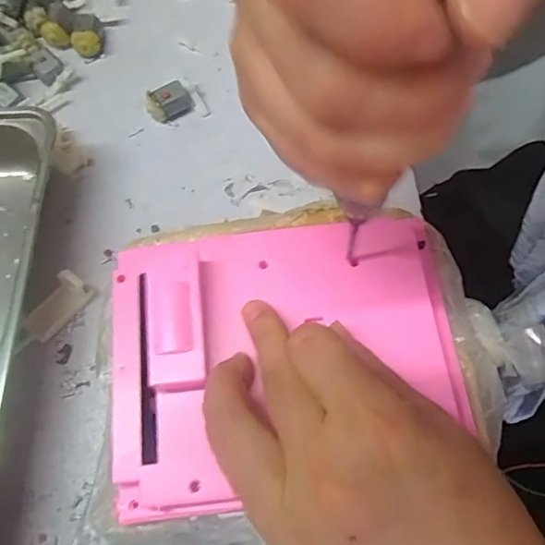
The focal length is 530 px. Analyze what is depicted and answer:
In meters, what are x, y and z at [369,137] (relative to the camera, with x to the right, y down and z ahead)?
(0.027, -0.037, 0.145)

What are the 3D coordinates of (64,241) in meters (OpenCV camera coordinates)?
(-0.130, -0.019, 0.328)

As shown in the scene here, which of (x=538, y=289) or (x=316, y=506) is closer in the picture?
(x=316, y=506)

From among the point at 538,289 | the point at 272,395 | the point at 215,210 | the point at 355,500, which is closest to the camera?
the point at 355,500

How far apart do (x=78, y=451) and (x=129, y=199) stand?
0.505 feet

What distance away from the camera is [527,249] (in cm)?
35.2

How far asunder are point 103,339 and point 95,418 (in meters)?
0.045

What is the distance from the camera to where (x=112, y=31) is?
1.288ft

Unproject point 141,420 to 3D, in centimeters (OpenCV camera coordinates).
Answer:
(-5.7, 6.5, 23.0)

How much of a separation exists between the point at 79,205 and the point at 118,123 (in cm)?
6.7

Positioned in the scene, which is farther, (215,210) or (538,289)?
(215,210)

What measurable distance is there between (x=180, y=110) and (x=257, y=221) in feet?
0.388

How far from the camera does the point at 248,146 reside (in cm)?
35.0

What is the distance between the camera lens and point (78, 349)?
0.993 ft

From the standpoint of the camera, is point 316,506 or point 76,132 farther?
point 76,132

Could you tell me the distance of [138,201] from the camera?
1.107 ft

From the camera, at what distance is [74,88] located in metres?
0.374

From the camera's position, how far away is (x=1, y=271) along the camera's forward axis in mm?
315

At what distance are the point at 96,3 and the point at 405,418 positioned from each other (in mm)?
385

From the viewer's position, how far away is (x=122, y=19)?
0.399 meters

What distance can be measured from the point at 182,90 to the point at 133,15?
3.96 inches

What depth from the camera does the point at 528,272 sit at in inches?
12.88

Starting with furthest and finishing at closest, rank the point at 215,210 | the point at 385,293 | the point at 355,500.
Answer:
the point at 215,210, the point at 385,293, the point at 355,500
